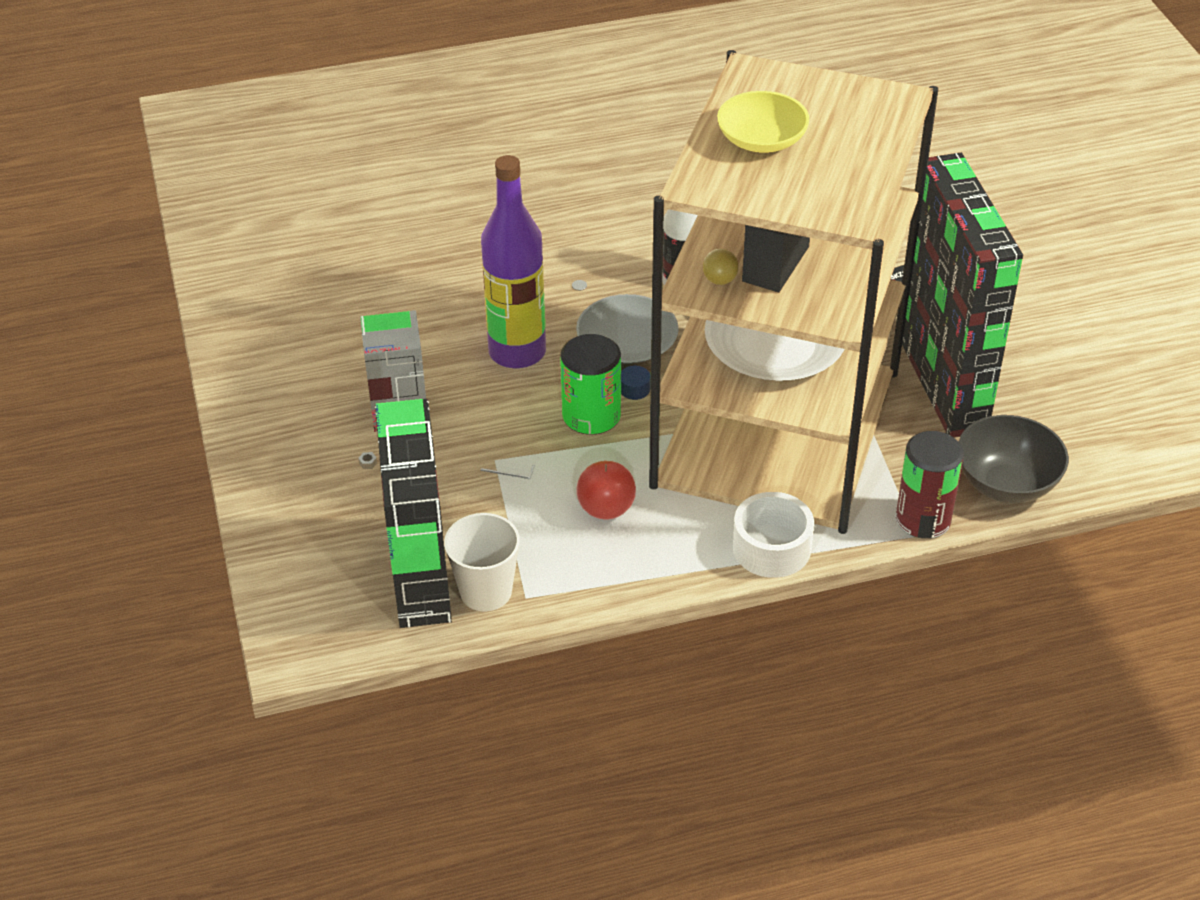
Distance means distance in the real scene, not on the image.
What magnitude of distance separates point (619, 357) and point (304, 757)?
3.842 feet

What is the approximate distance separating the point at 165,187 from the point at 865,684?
1433mm

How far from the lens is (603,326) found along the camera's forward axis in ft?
8.21

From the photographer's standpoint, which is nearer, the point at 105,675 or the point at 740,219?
the point at 740,219

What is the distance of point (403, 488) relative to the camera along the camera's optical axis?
202.4 cm

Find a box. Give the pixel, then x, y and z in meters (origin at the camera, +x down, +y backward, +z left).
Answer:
(413, 512), at (0.067, -2.018, 0.199)

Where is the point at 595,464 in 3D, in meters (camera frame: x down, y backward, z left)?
(0.017, -2.245, 0.005)

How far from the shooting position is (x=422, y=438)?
2077 millimetres

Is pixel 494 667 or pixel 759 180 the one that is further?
pixel 494 667

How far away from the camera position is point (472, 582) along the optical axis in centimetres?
212.0

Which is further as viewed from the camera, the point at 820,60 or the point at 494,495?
the point at 820,60

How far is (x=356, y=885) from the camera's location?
2.98 meters

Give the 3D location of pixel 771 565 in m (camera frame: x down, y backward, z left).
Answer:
(0.133, -2.184, -0.198)

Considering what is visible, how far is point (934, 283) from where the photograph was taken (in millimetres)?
2315

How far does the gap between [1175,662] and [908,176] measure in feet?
3.57

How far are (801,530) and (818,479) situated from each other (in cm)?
9.0

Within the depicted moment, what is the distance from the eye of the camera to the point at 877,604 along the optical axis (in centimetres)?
337.6

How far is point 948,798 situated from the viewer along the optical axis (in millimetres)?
3087
